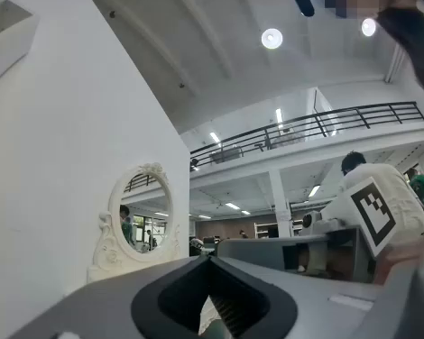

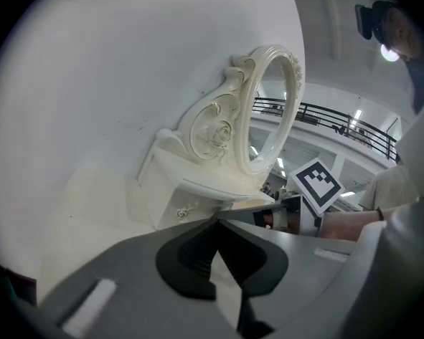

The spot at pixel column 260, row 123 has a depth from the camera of 11 ft.
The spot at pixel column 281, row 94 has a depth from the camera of 11 ft.
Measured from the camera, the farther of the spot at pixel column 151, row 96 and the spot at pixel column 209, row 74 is the spot at pixel column 209, row 74.
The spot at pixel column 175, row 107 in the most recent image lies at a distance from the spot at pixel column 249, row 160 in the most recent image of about 1 ft.
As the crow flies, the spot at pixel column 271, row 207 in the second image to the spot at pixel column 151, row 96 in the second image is 1 ft.
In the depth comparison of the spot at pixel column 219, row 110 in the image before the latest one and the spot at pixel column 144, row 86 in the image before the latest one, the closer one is the spot at pixel column 144, row 86 in the image before the latest one.
